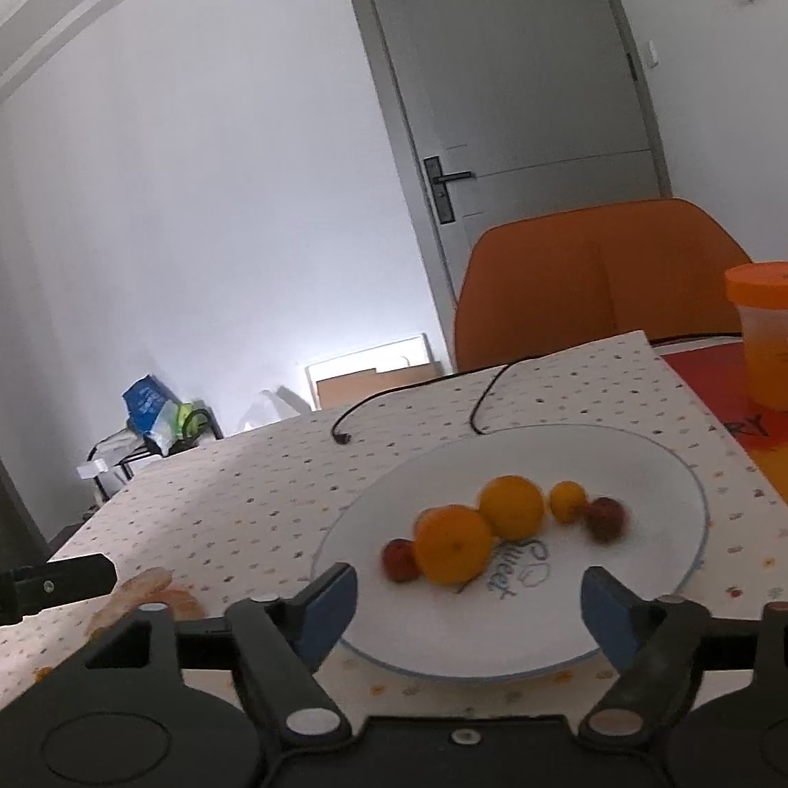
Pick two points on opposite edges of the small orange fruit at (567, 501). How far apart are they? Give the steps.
Real span ≈ 2.5 cm
Opposite edges: (564, 481), (572, 523)
Span in the image = √((572 − 564)² + (523 − 481)²) = 43 px
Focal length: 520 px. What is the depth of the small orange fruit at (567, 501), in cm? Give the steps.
Distance = focal length × real span ÷ span in the image = 520 × 2.5 ÷ 43 = 30.2 cm
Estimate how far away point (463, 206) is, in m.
1.57
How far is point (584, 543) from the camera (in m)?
0.28
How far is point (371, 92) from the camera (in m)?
1.41
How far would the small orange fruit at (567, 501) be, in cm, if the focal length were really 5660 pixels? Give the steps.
Distance = focal length × real span ÷ span in the image = 5660 × 2.5 ÷ 43 = 329.1 cm
